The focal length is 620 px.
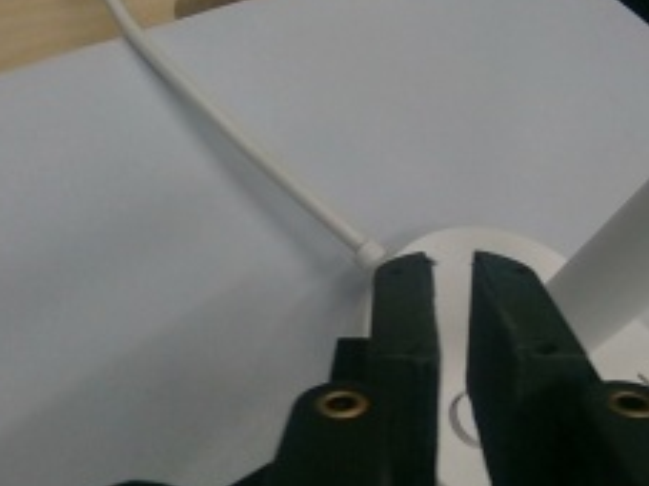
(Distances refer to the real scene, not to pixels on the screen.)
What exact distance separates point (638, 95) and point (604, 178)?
0.099 meters

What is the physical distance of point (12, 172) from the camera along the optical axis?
21.4cm

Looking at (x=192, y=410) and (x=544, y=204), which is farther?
(x=544, y=204)

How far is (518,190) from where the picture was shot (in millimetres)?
285

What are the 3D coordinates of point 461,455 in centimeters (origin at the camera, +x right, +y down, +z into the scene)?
(3.8, 5.9, 16.6)

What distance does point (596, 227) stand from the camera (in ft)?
0.937

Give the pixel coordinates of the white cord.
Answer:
(215,124)

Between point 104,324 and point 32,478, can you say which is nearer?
point 32,478

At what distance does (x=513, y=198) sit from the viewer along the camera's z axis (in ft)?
0.920

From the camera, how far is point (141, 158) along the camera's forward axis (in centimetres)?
23.2

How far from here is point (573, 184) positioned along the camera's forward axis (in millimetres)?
299

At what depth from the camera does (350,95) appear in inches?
11.32

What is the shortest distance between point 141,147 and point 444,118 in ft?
0.466

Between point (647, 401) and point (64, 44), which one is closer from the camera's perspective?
point (647, 401)

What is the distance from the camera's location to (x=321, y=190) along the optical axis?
249 mm

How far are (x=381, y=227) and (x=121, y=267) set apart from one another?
98mm

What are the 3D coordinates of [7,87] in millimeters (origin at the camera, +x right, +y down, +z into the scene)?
(-111, -55, 234)

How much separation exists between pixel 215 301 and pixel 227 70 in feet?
0.377
